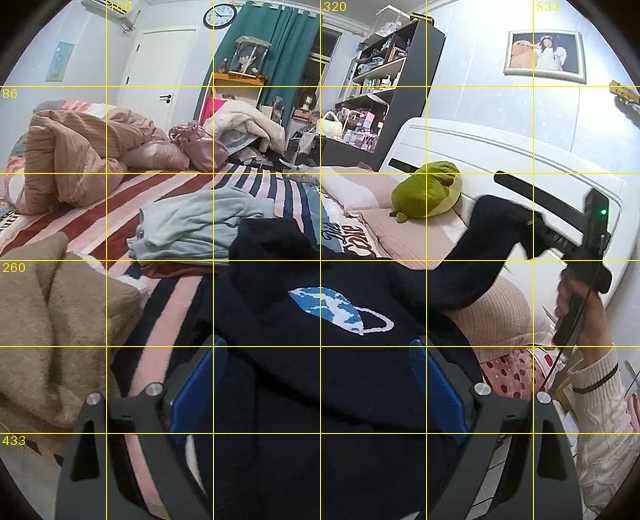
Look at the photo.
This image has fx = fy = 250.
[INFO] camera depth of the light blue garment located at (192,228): 39 cm
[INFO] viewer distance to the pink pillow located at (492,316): 39 cm
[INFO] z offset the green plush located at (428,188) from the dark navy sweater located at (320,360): 45 cm
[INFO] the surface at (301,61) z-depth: 211 cm
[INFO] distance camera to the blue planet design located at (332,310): 40 cm
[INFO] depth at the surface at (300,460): 18 cm
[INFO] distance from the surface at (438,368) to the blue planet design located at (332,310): 32 cm
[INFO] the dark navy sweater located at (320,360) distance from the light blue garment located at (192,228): 30 cm
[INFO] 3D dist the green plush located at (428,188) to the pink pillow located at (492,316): 51 cm
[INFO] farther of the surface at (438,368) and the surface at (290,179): The surface at (290,179)
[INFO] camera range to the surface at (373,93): 158 cm
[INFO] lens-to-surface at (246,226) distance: 38 cm
